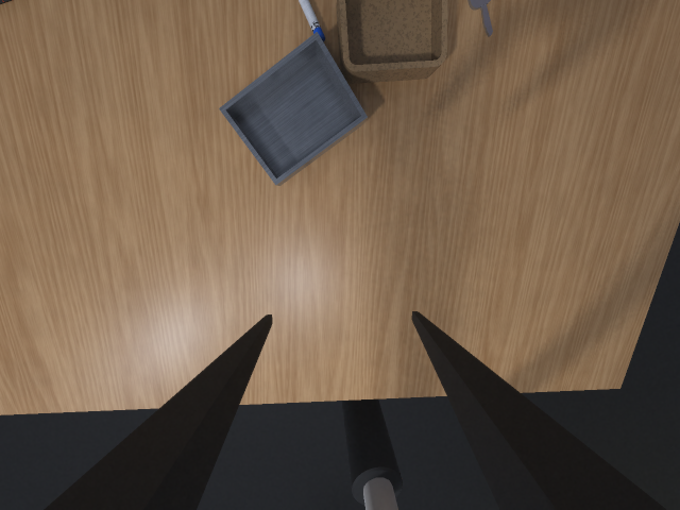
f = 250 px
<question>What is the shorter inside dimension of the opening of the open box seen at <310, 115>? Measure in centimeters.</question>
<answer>8</answer>
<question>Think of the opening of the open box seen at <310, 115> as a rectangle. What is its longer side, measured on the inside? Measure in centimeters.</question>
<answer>12</answer>
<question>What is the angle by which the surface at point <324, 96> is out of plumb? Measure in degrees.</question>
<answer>90</answer>
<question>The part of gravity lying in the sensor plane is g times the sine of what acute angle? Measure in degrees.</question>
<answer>15</answer>
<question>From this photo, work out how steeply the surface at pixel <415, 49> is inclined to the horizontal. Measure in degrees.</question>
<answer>0</answer>
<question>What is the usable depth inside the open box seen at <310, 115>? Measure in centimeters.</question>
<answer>3</answer>
